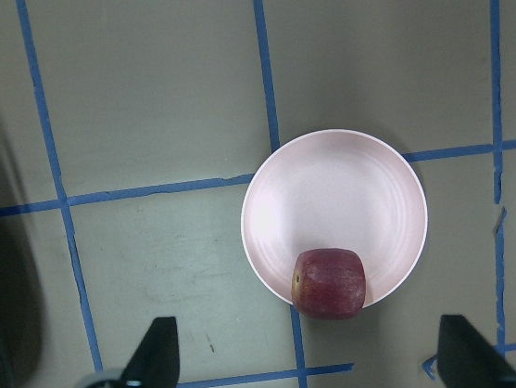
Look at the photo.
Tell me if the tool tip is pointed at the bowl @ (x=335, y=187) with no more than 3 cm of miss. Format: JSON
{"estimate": false}
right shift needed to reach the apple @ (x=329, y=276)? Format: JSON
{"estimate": true}
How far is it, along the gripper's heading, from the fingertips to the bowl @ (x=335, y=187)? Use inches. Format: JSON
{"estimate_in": 12.6}
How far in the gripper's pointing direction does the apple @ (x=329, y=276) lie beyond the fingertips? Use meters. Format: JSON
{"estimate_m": 0.248}
